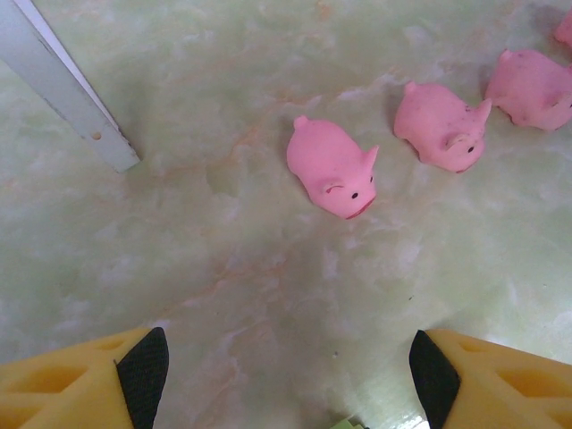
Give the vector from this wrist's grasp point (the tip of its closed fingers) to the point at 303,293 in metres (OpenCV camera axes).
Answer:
(0.007, 0.006, 0.063)

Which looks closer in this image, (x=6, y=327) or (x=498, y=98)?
(x=6, y=327)

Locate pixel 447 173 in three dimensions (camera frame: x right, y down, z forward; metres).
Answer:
(0.083, -0.021, 0.180)

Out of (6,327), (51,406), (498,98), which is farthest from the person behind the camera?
(498,98)

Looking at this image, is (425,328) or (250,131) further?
(250,131)

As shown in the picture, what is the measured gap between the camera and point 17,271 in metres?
0.15

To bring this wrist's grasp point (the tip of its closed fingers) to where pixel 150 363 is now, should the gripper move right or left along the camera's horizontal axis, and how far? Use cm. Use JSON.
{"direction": "left", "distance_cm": 3.4}

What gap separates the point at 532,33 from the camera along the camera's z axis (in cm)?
21.1

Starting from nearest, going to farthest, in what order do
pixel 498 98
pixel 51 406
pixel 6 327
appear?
pixel 51 406 → pixel 6 327 → pixel 498 98

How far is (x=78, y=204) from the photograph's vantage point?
0.16 meters

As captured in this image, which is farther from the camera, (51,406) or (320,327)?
(320,327)

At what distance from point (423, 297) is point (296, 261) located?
0.200 ft

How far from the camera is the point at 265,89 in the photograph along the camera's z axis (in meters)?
0.18

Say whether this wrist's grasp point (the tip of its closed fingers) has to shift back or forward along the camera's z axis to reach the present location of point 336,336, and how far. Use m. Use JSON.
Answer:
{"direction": "forward", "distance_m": 0.059}

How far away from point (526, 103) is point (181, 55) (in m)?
0.18

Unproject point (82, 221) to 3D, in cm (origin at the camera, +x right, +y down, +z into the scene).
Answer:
(-9.3, 0.3, 15.9)

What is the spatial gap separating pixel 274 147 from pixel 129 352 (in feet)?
0.41

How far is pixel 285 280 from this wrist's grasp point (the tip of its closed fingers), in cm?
6.4

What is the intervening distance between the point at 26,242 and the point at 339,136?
0.15m

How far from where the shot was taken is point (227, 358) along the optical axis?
0.15m

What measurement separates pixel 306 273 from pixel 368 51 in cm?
13.0

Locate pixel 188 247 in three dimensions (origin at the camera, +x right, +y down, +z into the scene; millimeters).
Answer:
(-45, 15, 160)

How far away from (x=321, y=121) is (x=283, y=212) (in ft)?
0.15

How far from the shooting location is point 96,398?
6.1 cm

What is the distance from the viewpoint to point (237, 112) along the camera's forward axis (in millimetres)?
180

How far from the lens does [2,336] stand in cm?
14.4

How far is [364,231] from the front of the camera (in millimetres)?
168
